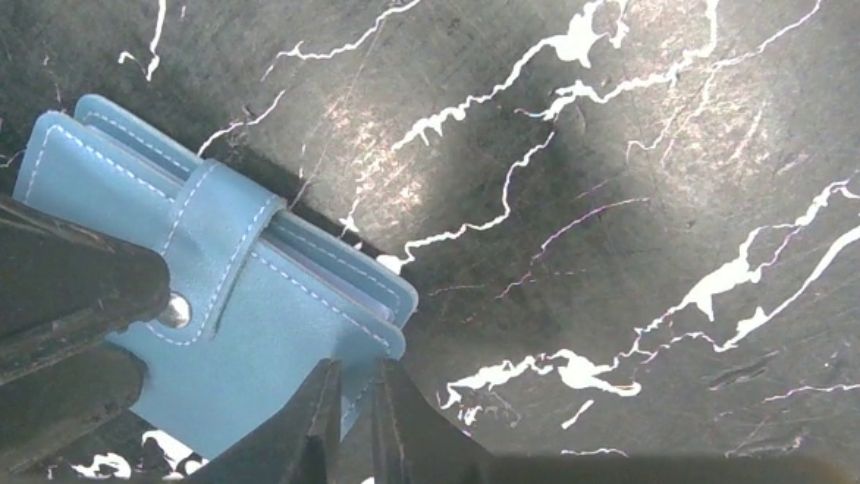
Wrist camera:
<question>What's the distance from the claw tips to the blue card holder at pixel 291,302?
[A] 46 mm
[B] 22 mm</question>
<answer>[B]</answer>
